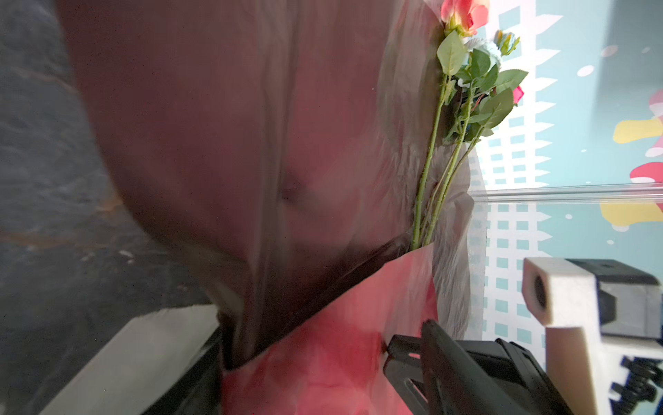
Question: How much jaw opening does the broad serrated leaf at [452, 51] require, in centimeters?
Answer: Maybe 4.3 cm.

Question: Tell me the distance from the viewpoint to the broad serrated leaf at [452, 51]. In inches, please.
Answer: Depth: 13.4 in.

